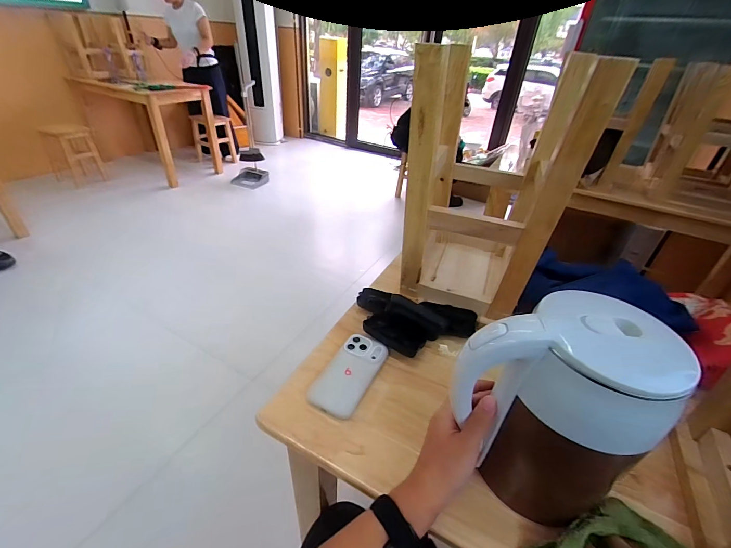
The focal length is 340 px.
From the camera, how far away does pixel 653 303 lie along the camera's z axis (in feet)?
1.943

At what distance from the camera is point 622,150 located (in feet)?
4.051

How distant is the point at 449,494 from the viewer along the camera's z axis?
1.182 feet

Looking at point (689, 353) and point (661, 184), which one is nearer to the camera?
point (689, 353)

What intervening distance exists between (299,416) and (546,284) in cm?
50.9

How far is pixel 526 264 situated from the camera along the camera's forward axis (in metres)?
0.558

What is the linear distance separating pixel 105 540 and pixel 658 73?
235.8 cm

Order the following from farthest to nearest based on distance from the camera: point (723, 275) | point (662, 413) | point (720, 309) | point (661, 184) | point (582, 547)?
point (723, 275) → point (661, 184) → point (720, 309) → point (582, 547) → point (662, 413)

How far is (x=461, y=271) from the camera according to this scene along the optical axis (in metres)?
0.777

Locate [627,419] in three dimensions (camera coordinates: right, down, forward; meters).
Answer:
(0.230, 0.128, 0.296)

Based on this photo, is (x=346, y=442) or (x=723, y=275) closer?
(x=346, y=442)

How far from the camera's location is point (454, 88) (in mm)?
683

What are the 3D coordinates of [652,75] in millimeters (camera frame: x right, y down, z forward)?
(1004, -692, 1180)

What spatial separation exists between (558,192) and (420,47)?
0.273 m

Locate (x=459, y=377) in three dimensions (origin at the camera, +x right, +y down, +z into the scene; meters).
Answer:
(0.099, 0.109, 0.353)

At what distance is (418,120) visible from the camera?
498 mm

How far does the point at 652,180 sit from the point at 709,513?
132.1 centimetres

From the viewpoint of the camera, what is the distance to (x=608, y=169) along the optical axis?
4.149ft

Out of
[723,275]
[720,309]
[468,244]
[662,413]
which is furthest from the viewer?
[723,275]

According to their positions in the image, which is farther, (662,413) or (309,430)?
(309,430)

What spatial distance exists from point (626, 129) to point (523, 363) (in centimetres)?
136.4

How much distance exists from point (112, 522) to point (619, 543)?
139.3 centimetres

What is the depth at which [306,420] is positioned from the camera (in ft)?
1.554
